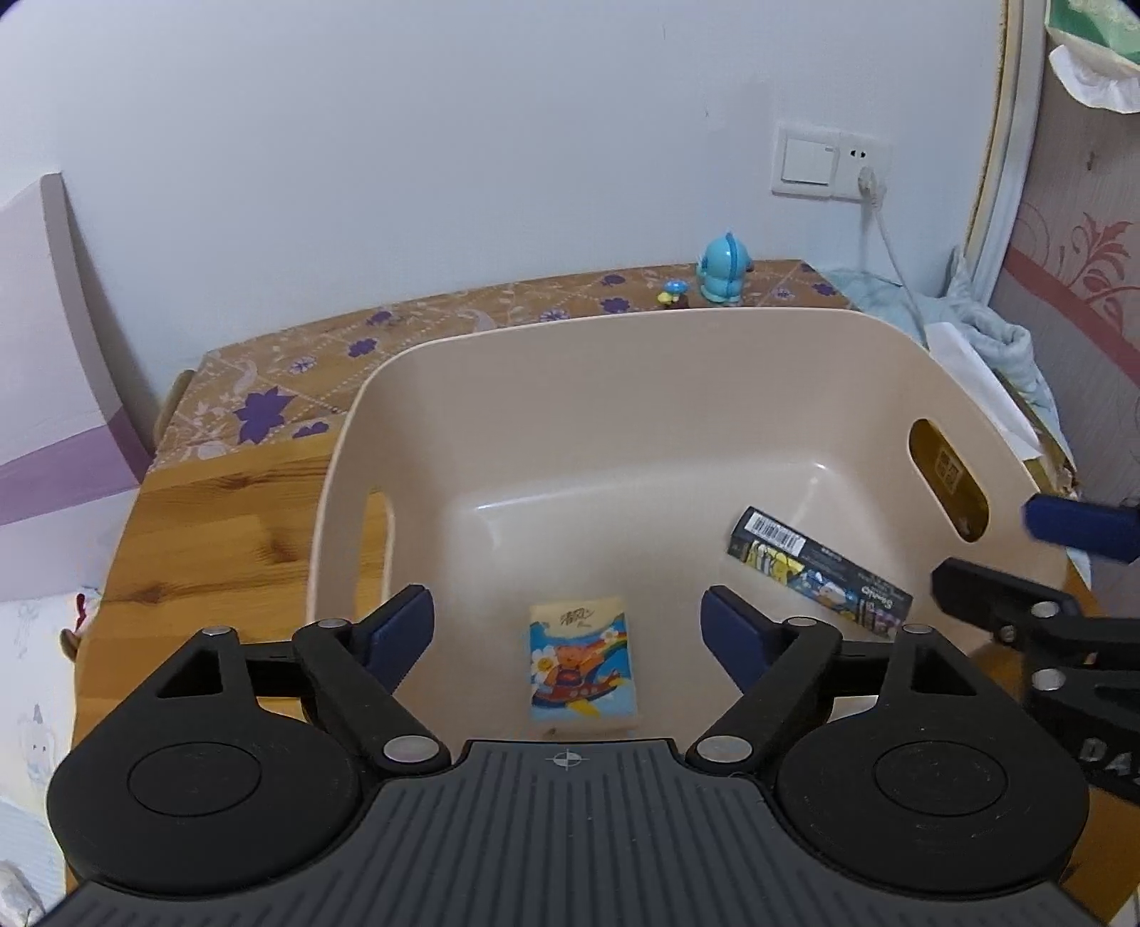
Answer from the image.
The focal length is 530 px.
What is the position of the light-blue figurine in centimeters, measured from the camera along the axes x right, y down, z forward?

(14.9, -19.2, 47.1)

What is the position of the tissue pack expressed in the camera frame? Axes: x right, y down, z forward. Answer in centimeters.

(0.6, 9.0, 23.2)

